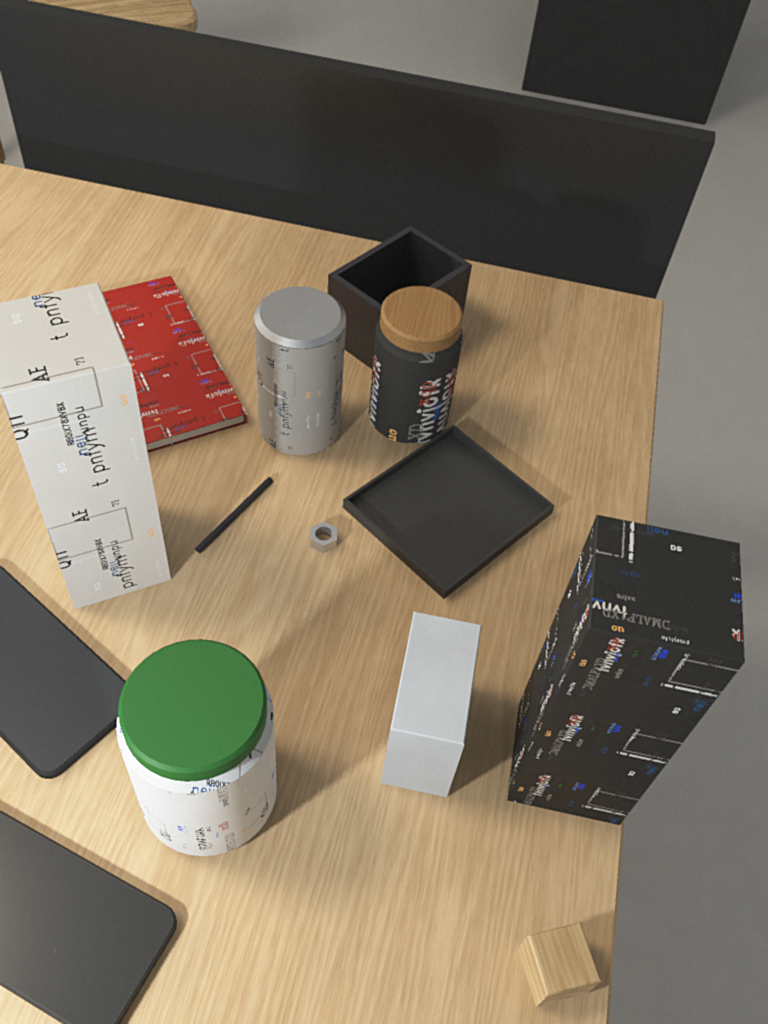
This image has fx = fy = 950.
Measured from the camera, the tray seen at [448, 509] is 73.3 centimeters away.
The depth of the jar seen at [415, 364] is 70.0 centimeters.
Going straight from the can seen at [299, 369] to the nut seen at [323, 530] covers 12.0 centimeters.
The tray seen at [448, 509] and the jar seen at [415, 364] are 11.5 centimeters apart.
